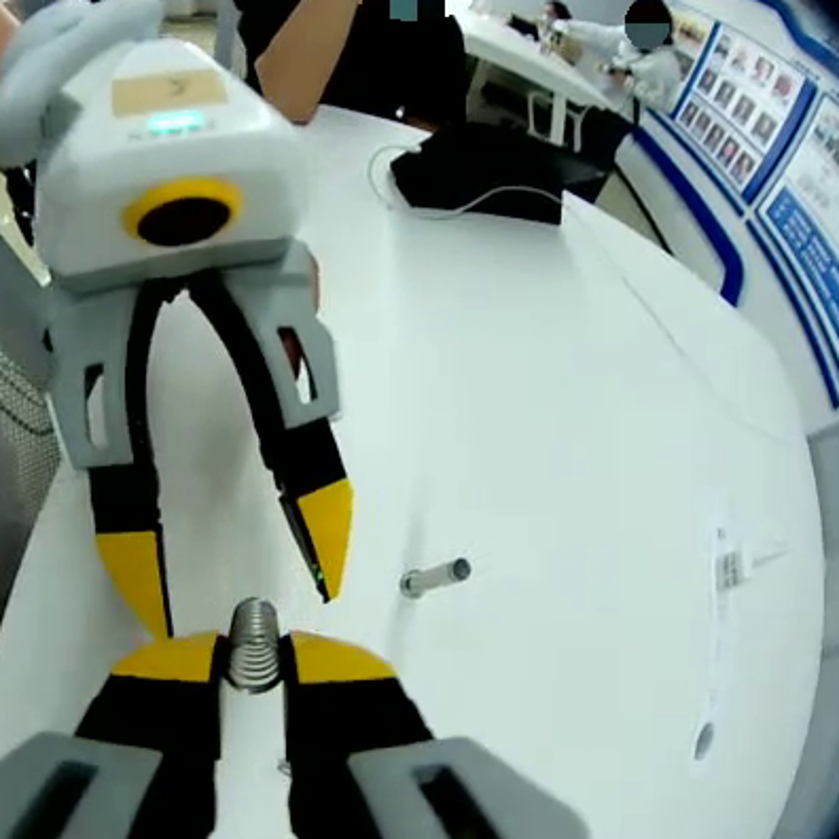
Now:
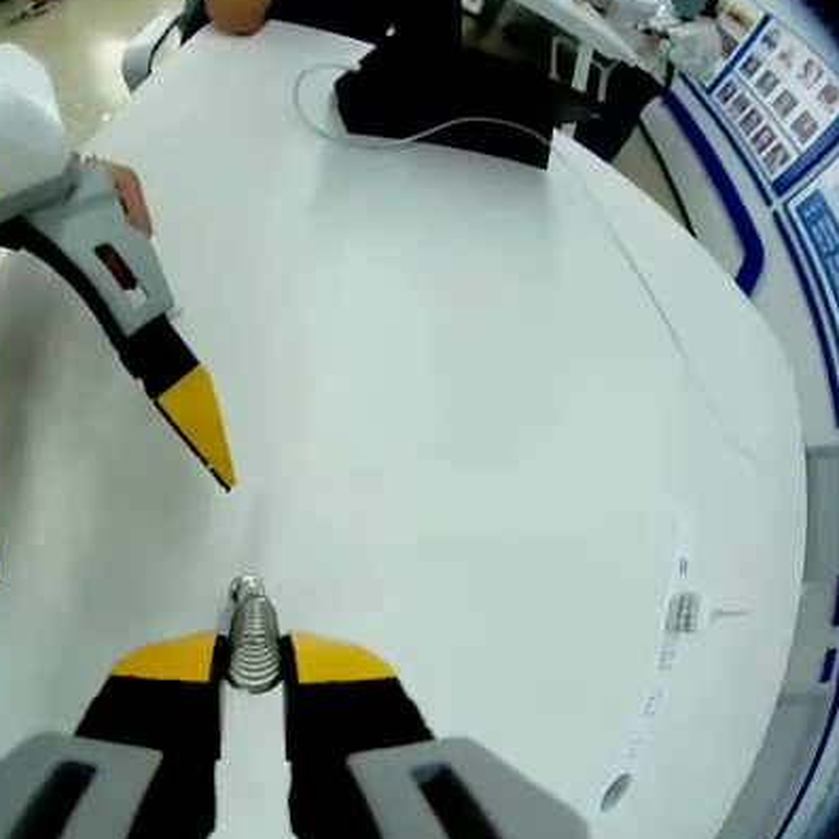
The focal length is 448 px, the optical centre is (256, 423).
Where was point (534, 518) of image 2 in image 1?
[606, 504]
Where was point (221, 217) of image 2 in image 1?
[331, 279]
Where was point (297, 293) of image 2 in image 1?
[406, 341]
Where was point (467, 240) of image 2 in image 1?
[516, 292]
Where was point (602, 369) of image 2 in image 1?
[631, 384]
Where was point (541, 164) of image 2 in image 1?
[556, 221]
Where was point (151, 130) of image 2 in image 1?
hidden
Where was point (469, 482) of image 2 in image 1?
[556, 480]
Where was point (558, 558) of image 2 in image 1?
[628, 535]
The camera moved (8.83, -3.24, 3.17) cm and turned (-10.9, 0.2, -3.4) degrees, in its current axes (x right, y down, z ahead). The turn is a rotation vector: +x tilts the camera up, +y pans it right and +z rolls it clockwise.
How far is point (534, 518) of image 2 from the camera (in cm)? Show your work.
Same point in image 1: (606, 504)
Lens distortion: too large to triangulate
Depth: about 23.8 cm
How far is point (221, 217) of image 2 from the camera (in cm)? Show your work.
Same point in image 1: (331, 279)
Lens distortion: too large to triangulate
Depth: about 27.2 cm
